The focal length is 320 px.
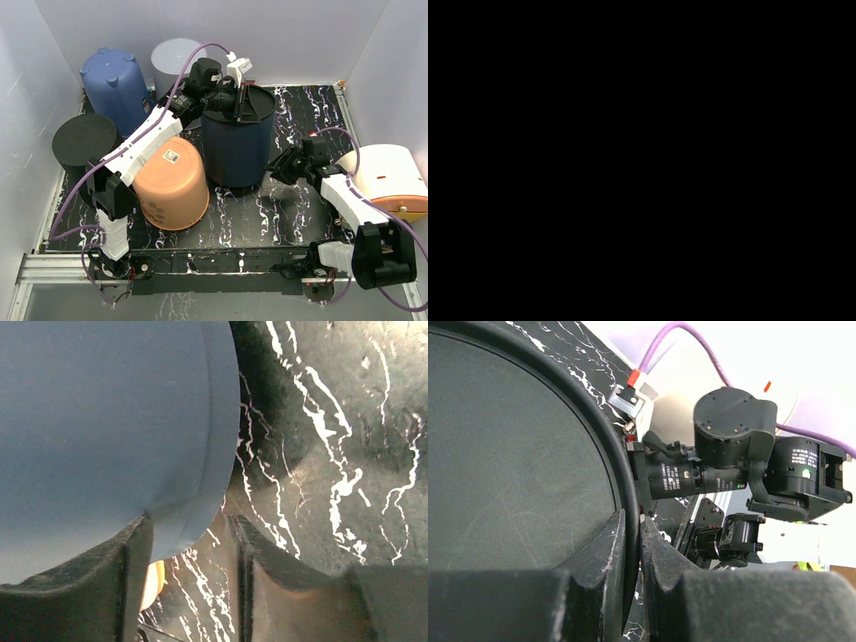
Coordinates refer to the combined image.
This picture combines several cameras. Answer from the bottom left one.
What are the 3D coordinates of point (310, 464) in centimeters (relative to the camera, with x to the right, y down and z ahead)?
(6.0, -1.1, 20.1)

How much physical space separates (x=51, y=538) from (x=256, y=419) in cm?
14.5

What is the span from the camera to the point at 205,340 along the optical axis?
0.451ft

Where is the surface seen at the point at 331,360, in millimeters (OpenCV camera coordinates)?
(61, -63, 169)

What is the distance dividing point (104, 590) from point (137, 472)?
50 millimetres

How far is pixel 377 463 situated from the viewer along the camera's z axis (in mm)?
174

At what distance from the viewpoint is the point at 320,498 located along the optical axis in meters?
0.206

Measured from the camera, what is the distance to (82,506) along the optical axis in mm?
124

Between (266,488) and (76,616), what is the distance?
0.564 ft

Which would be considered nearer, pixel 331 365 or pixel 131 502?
pixel 131 502

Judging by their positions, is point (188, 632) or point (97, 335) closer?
point (97, 335)

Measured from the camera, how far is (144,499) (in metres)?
0.139

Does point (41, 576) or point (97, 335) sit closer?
point (41, 576)

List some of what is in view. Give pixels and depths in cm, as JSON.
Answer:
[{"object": "worktop", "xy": [371, 451], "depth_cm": 17.3}]

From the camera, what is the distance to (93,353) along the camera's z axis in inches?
4.34

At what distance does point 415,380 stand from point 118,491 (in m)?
0.142

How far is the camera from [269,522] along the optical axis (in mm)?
243

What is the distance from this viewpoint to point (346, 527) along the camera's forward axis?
0.201m
